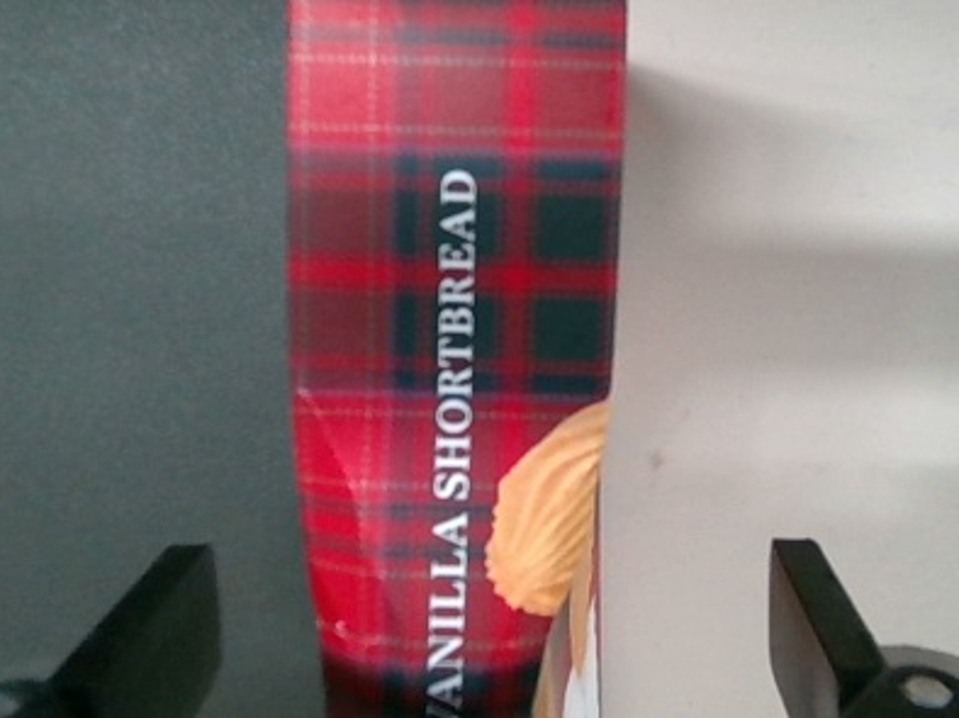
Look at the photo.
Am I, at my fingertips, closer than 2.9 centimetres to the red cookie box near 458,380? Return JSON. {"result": false}
